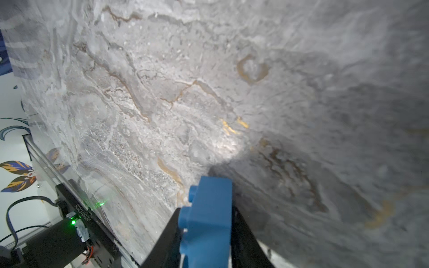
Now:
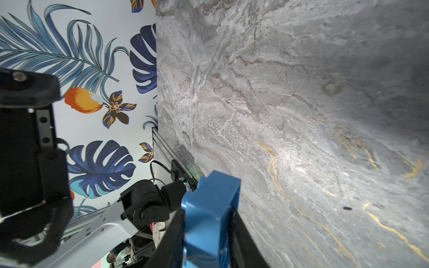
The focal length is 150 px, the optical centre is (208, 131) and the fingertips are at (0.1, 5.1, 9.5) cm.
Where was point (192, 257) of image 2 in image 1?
out of view
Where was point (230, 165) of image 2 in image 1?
[129, 195]
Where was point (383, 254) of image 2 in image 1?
out of view
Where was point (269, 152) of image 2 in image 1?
[174, 179]
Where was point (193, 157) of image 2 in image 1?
[83, 181]
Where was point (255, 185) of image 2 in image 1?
[164, 224]
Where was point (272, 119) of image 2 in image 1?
[171, 126]
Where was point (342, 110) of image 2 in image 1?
[271, 111]
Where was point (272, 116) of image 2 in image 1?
[171, 121]
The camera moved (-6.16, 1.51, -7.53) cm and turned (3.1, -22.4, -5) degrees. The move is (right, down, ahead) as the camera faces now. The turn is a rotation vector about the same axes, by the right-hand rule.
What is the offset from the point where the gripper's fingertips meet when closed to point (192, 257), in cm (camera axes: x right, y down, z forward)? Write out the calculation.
Match in image 1: out of view, so can't triangulate
Depth: about 8.0 cm
Right of the camera: about -0.8 cm
Down from the camera: about 6.3 cm
Offset = (right, down, depth) - fingertips = (-0.8, 6.3, 8.0) - (0.1, 5.1, 9.5) = (-0.9, 1.2, -1.5) cm
Between the fingers? yes
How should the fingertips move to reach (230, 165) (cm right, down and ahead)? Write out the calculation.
Match in image 1: (129, 195)
Lens distortion: small
Without the rotation = (129, 195) rotated by (-3.1, 22.4, 5) degrees = (188, 192)
Parallax in x = 188 - 230 = -42 px
Pixels from centre = 188 - 208 = -20 px
Depth = (focal length * move right - pixels from centre * move ahead) / parallax = (150 * (-6.16) - (-20) * (-7.53)) / (-42) = (-924 - 150.6) / (-42) = -1074.6 / (-42) = 25.6 cm
Right of the camera: about 3.9 cm
Down from the camera: about 5.5 cm
Offset = (right, down, depth) - fingertips = (3.9, 5.5, 25.6) - (0.1, 5.1, 9.5) = (3.8, 0.4, 16.1) cm
Between the fingers? no
